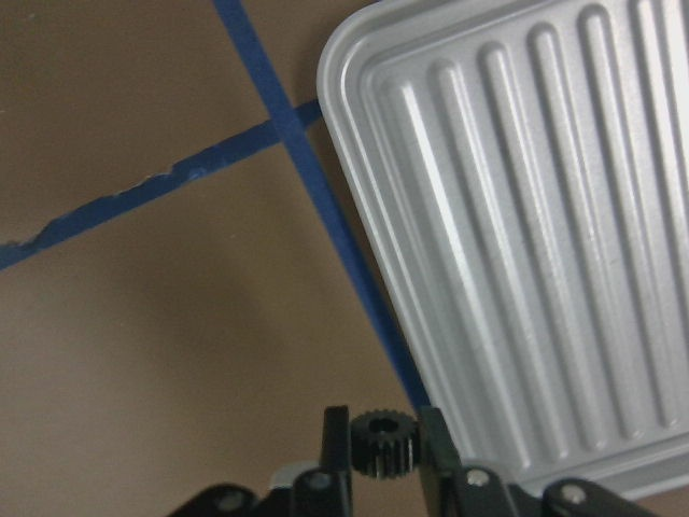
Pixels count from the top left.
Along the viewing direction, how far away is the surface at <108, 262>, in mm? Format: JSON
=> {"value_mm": 219}
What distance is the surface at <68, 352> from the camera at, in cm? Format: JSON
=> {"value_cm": 23.3}
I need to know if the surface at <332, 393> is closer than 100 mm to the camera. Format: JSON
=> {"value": false}
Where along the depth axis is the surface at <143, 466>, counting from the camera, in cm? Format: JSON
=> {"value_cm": 25.4}
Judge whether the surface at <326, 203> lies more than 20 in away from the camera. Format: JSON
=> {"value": false}
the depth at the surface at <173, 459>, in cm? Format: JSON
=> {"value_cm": 25.3}
